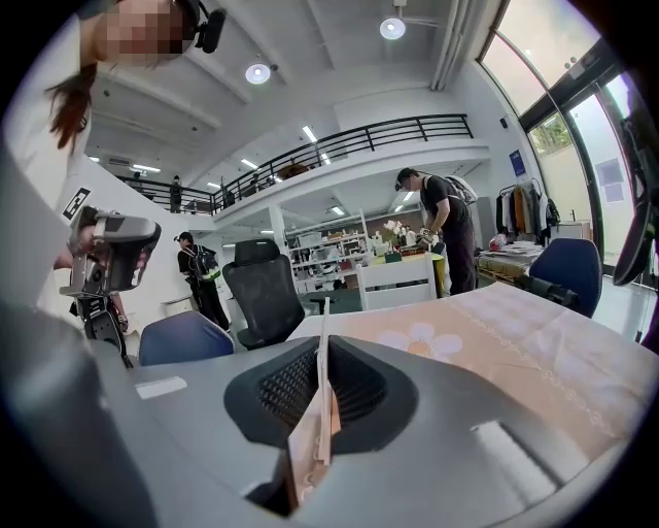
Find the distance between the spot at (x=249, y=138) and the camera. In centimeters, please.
388.1 centimeters.

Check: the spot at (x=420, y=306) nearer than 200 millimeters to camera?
No.

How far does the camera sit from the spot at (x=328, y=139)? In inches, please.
125.7 inches.

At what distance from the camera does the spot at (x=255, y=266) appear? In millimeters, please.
1066 millimeters.

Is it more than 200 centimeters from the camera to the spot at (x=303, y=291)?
Yes.

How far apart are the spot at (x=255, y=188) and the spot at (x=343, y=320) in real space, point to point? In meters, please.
4.919 meters.

